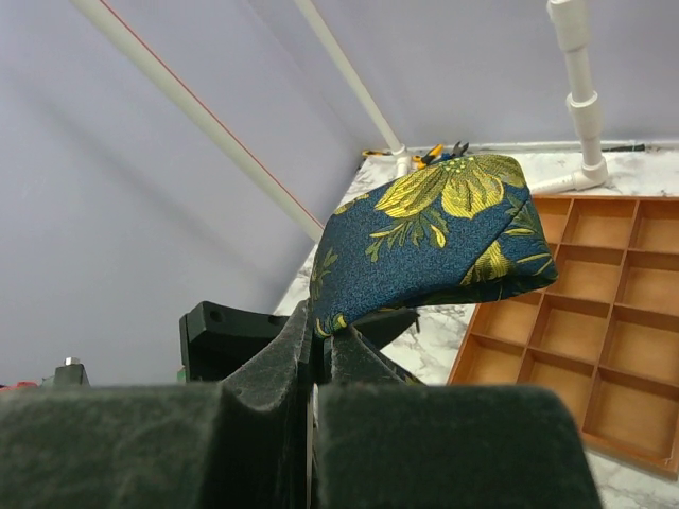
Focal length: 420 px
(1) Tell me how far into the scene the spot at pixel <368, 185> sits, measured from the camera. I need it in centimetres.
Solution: 102.0 cm.
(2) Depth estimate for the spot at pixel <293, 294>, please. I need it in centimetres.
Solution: 95.0 cm.
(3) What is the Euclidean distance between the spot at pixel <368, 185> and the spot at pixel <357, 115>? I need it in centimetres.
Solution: 17.1 cm.
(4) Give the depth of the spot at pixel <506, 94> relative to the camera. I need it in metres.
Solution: 0.745 m.
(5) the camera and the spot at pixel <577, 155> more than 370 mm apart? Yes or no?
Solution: Yes.
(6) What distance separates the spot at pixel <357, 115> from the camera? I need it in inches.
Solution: 39.6 in.
